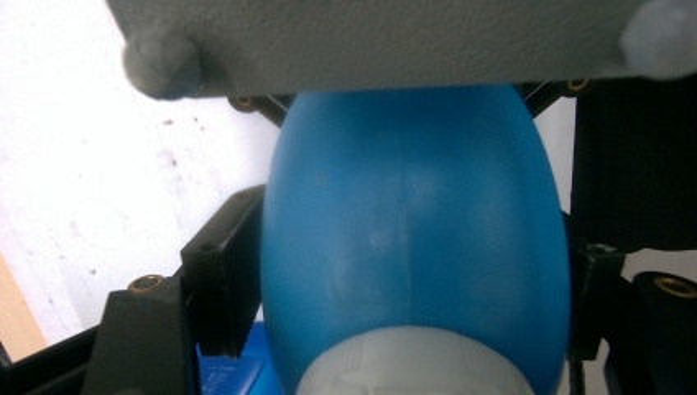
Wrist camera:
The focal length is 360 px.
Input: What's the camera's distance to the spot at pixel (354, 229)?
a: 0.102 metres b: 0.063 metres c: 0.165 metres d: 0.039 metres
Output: b
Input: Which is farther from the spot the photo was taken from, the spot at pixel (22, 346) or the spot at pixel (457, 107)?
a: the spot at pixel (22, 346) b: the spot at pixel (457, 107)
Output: a
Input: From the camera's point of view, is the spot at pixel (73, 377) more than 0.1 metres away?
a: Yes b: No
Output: b
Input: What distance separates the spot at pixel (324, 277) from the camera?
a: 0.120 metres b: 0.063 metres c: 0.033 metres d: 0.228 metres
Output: b
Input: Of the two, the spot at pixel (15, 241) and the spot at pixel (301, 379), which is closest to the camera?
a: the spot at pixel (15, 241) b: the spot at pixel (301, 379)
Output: b
